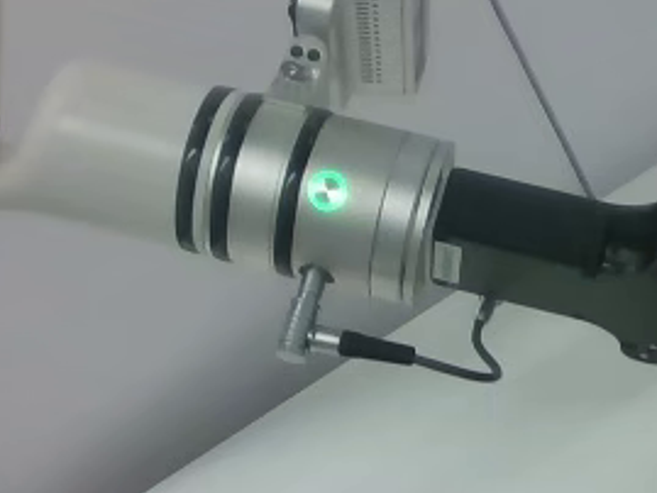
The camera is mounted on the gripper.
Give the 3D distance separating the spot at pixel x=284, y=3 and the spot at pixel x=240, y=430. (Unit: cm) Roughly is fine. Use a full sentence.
The spot at pixel x=284, y=3 and the spot at pixel x=240, y=430 sit about 24 centimeters from each other.
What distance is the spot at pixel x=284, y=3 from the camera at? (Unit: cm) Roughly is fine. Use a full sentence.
In this image, the depth of the spot at pixel x=284, y=3 is roughly 79 centimeters.
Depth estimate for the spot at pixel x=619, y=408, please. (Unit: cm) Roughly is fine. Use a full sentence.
In this image, the depth of the spot at pixel x=619, y=408 is roughly 60 centimeters.
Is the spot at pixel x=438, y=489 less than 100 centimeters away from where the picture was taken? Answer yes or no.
Yes
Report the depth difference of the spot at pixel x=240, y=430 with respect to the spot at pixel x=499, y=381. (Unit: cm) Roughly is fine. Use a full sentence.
Behind the spot at pixel x=499, y=381, at a greater camera distance, sits the spot at pixel x=240, y=430, by 15 centimeters.
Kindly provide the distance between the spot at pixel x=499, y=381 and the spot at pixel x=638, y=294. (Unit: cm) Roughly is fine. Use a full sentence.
Taking depth into account, the spot at pixel x=499, y=381 and the spot at pixel x=638, y=294 are 20 centimeters apart.
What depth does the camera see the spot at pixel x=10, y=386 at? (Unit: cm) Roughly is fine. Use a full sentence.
The distance between the camera and the spot at pixel x=10, y=386 comes out to 81 centimeters.
